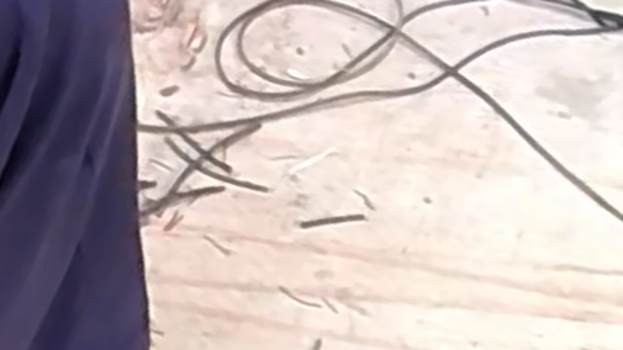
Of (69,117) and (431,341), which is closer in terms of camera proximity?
(69,117)

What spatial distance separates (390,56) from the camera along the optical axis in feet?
2.946

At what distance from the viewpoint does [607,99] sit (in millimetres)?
889

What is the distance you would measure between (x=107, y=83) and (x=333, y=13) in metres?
0.626

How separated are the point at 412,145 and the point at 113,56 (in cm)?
54.4

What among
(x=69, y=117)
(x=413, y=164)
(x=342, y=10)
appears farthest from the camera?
(x=342, y=10)

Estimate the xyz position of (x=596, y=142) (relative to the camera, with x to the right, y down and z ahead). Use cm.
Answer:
(23.8, -2.7, 86.5)

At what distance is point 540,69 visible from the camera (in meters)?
0.902

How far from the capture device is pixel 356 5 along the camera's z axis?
937 millimetres

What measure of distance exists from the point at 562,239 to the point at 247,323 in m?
0.257

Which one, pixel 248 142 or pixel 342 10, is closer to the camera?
pixel 248 142

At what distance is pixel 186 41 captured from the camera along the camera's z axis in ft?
2.944

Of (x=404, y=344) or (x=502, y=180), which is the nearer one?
(x=404, y=344)

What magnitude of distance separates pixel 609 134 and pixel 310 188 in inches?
10.29

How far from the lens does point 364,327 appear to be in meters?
0.745

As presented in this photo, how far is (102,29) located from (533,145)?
23.84 inches

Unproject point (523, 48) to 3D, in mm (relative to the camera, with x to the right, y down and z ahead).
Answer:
(186, -111, 913)

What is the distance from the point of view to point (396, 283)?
0.768m

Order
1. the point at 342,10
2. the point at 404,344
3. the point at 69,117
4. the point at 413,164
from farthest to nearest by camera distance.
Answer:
the point at 342,10 → the point at 413,164 → the point at 404,344 → the point at 69,117

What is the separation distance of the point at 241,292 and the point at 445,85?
267 millimetres

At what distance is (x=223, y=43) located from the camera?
906mm

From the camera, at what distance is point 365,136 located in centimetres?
84.8

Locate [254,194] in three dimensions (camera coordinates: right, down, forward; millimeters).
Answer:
(-46, 16, 810)
